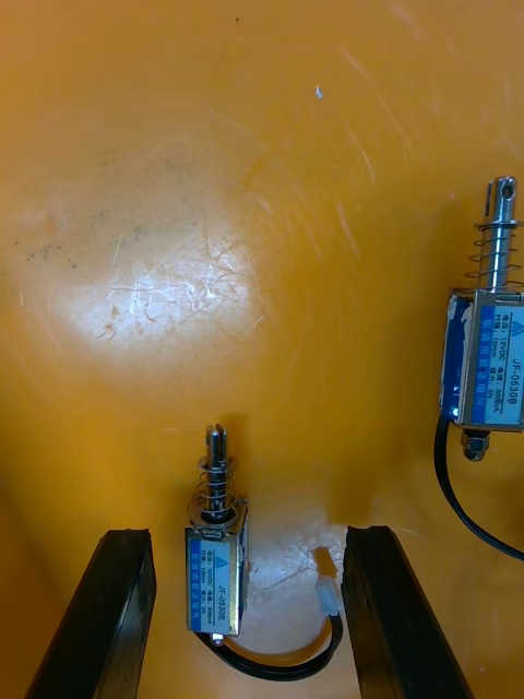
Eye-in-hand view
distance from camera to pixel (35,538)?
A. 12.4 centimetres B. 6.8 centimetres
A
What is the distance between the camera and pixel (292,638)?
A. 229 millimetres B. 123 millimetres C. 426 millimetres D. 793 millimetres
B
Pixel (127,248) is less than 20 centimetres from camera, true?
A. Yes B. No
A
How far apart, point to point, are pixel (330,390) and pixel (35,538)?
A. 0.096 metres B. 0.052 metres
A
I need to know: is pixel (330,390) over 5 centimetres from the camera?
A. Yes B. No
A
